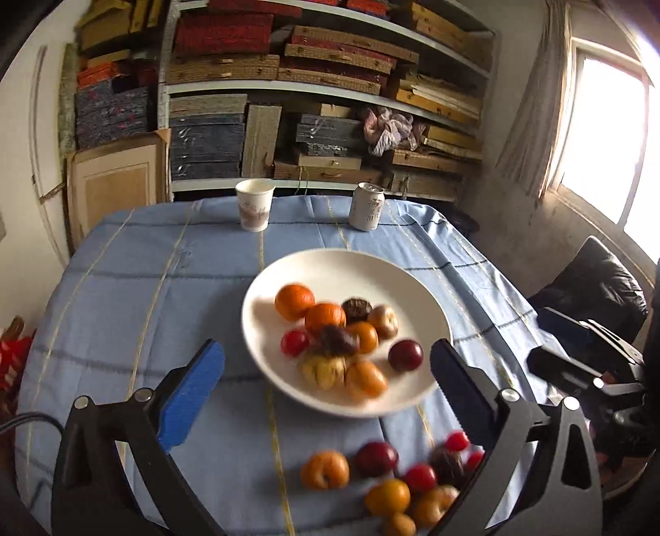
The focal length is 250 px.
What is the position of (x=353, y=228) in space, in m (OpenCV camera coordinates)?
(0.056, -0.092, 0.527)

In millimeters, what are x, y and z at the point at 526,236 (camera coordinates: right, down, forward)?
(1210, -219, 1178)

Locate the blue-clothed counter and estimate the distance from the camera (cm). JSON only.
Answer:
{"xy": [124, 297], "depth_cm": 27.6}

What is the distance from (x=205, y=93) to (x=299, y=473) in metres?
1.39

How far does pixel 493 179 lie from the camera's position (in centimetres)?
134.4

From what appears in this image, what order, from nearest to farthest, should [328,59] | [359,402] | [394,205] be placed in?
[359,402], [394,205], [328,59]

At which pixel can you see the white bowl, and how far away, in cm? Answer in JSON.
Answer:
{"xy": [413, 289], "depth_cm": 35.4}

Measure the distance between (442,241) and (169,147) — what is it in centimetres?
124.8

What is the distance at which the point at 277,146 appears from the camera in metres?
1.26

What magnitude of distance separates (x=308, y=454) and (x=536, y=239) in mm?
1600

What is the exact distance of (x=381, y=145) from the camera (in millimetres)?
1165

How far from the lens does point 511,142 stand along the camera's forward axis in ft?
3.61

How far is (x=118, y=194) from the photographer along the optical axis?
2.876 feet

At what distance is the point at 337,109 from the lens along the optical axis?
115.3 centimetres

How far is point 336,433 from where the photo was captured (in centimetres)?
20.7

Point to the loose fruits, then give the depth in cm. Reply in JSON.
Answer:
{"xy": [326, 470], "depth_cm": 15.5}

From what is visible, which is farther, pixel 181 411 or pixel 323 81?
pixel 323 81

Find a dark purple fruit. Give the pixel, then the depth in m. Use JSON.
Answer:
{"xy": [338, 340], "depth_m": 0.226}

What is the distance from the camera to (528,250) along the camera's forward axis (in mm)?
1175

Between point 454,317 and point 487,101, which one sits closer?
point 454,317

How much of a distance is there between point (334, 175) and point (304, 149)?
22.2 cm
